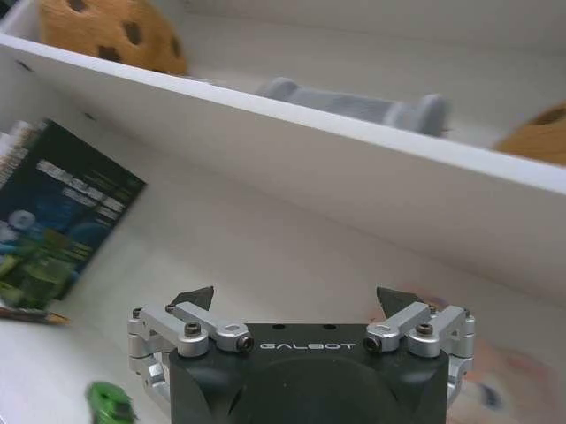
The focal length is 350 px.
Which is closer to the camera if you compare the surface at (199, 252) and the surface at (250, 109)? Going with the surface at (250, 109).
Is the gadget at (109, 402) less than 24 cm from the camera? no
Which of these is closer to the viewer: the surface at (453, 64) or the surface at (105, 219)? Pretty sure it's the surface at (453, 64).
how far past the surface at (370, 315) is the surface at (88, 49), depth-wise Roughly 14.1 cm farther from the camera.
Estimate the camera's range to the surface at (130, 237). The depth is 62.6 cm.
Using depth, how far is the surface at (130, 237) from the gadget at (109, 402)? I get 33.3 cm.
